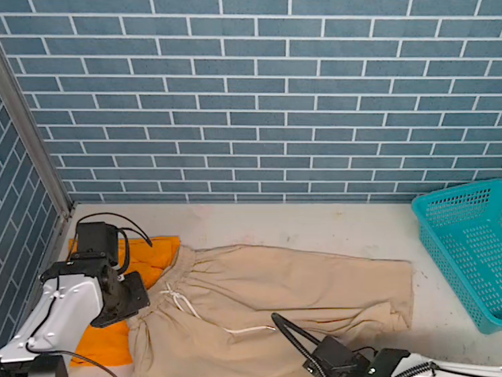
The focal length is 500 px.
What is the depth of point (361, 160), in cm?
118.2
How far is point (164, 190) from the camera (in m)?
1.267
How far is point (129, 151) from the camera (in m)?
1.160
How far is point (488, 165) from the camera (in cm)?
120.3
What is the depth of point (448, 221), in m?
1.184
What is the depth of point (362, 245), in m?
1.170
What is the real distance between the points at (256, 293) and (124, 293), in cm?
33.0
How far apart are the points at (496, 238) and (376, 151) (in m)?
0.354
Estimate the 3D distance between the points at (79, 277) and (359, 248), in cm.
69.0
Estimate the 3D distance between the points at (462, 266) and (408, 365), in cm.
57.3
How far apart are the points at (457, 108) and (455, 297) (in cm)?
41.0
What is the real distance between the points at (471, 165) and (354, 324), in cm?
53.0
